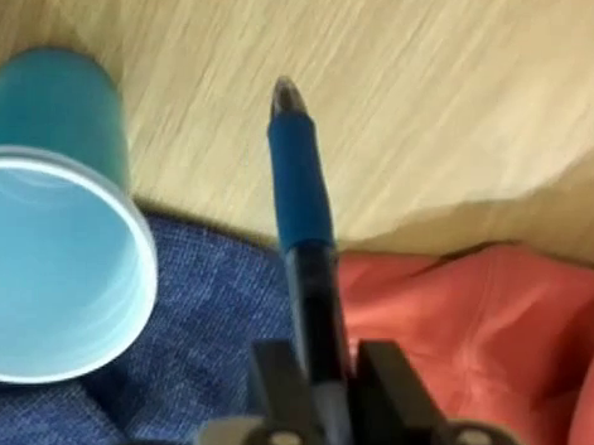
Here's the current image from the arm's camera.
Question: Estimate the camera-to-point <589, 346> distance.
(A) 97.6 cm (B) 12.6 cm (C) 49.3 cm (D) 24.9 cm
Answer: C

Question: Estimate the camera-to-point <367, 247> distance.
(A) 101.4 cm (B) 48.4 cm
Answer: B

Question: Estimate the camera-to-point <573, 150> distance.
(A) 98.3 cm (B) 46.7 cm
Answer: B

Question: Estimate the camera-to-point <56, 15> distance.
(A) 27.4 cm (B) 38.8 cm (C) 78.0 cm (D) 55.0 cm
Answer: B

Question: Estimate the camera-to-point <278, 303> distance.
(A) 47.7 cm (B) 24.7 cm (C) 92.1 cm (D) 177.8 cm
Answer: A

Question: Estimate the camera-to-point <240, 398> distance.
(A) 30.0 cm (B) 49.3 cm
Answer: B

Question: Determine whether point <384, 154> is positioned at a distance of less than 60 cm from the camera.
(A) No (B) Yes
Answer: B

